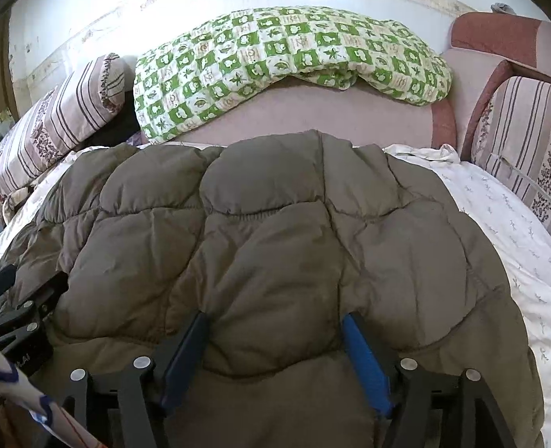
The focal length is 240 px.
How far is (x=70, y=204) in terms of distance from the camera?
6.37 inches

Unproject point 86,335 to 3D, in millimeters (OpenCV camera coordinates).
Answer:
(-96, 53, 84)

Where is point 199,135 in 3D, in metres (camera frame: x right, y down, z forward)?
(-0.164, -0.195, 0.483)

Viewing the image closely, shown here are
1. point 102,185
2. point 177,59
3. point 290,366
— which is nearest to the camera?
point 290,366

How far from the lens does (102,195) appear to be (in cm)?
16.3

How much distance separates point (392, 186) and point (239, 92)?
371 mm

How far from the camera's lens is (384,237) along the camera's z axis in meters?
0.136

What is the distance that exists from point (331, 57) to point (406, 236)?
366mm

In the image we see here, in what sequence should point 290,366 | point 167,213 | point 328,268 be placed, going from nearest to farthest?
point 290,366
point 328,268
point 167,213

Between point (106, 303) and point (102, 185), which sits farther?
point (102, 185)

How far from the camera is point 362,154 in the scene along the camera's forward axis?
19.0 cm

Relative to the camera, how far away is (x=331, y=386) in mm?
82

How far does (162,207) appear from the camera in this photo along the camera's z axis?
15.0 centimetres

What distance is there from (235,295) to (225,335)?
0.066 feet

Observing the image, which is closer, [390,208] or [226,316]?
[226,316]

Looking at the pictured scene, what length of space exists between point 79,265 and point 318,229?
0.150 meters

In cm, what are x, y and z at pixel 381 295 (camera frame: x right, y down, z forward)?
(5.4, 3.5, 11.0)

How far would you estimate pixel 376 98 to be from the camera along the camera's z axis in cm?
44.4

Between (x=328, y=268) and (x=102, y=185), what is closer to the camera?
(x=328, y=268)

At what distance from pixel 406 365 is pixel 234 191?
13.8 cm

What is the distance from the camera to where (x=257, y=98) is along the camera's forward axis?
45.6cm

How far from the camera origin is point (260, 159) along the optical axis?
0.177m

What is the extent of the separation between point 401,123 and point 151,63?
0.587 m
